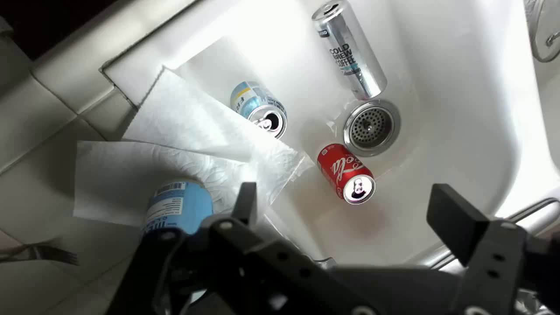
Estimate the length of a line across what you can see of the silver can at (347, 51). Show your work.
Physical span ≈ 5.8 cm
Endpoints: (333, 59), (367, 41)
Span in the image = √((367 - 333)² + (59 - 41)²) = 38 px
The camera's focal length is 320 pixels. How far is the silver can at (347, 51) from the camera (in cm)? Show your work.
Distance from the camera = focal length · physical span / span in the image = 320 · 5.8 / 38 = 48.8 cm
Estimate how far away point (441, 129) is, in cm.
60.5
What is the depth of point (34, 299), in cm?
40.1
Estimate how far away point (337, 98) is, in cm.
56.4
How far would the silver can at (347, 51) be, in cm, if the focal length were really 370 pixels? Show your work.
Distance from the camera = focal length · physical span / span in the image = 370 · 5.8 / 38 = 56.5 cm
